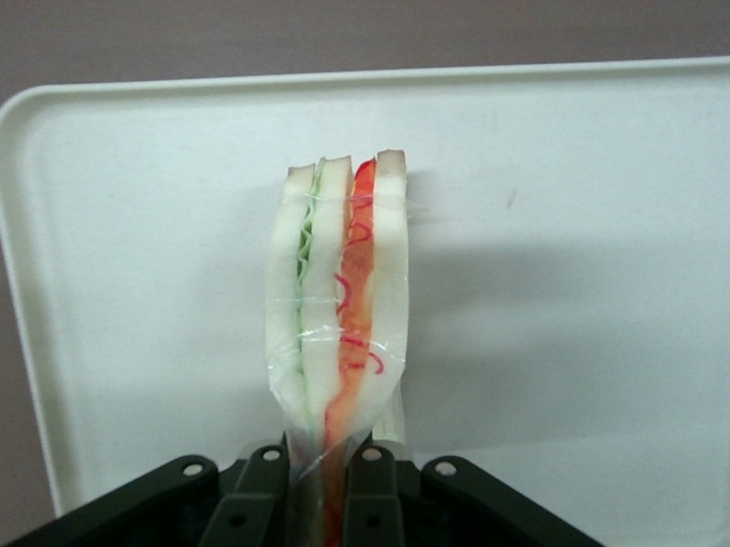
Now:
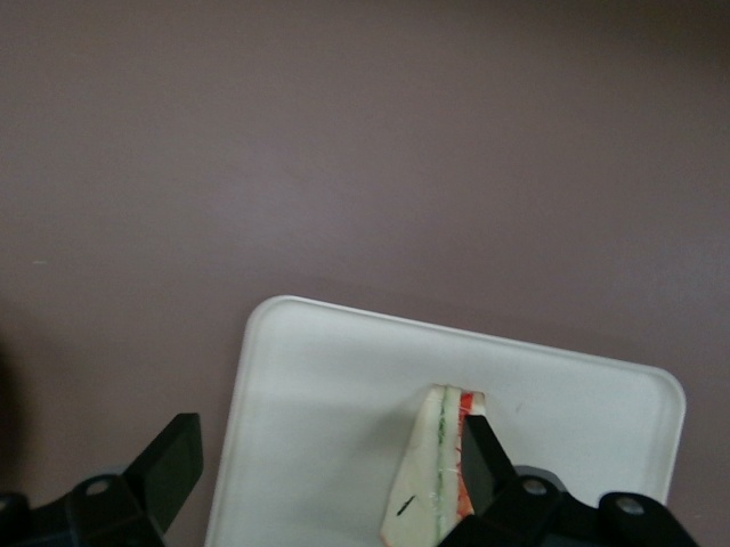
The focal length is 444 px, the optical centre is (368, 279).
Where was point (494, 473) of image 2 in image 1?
on the gripper
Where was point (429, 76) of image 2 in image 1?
out of view
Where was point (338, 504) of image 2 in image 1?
[246, 424]
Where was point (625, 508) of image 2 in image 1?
on the gripper
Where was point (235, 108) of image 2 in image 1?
out of view
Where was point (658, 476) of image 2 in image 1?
out of view
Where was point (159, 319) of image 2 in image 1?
out of view
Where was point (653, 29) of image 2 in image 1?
out of view
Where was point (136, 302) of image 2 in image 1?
out of view
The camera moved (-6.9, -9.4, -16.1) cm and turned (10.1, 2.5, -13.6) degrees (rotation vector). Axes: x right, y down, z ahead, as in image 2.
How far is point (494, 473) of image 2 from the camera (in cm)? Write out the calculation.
Same point in image 1: it moves with the camera, so can't triangulate
Depth by eye ≈ 11.3 cm
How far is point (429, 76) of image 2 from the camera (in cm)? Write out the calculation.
Same point in image 1: out of view, so can't triangulate
Depth by eye ≈ 37.5 cm
